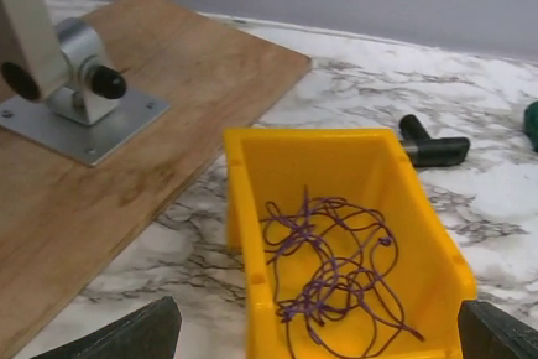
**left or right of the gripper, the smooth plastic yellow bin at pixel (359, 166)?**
Right.

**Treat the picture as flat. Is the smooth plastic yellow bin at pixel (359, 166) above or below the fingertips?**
Above.

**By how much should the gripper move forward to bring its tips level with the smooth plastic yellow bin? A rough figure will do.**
19 centimetres.

